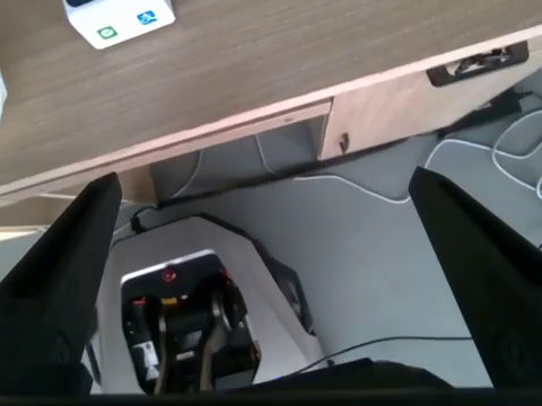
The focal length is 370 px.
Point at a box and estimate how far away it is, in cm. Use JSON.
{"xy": [108, 21], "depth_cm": 35.9}
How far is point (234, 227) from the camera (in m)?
1.041
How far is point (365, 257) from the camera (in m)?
1.008
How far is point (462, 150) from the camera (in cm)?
96.5
